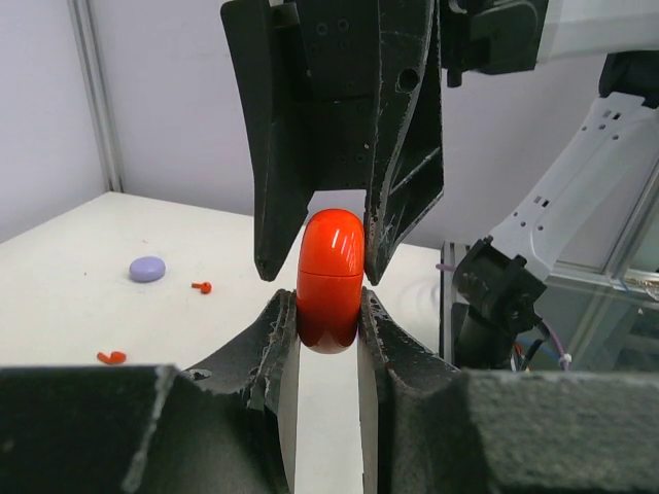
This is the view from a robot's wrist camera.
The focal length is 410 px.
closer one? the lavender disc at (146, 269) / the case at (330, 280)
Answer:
the case
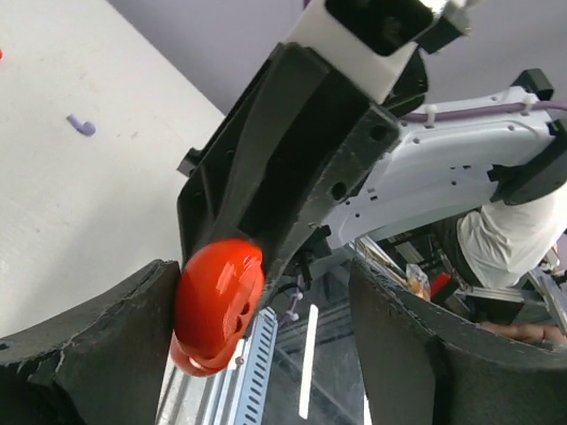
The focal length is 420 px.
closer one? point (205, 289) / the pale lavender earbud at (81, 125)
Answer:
point (205, 289)
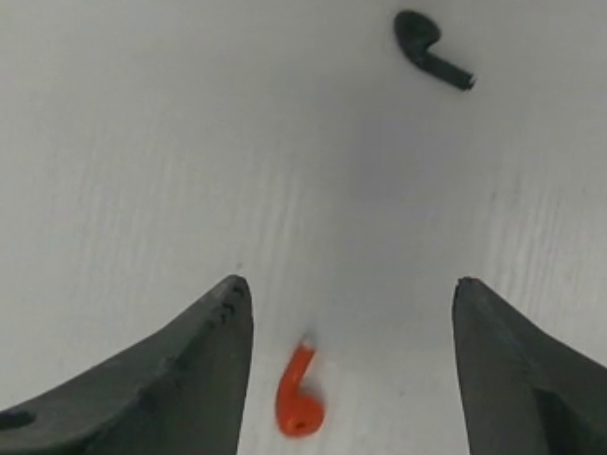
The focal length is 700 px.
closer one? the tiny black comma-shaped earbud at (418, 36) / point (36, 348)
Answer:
the tiny black comma-shaped earbud at (418, 36)
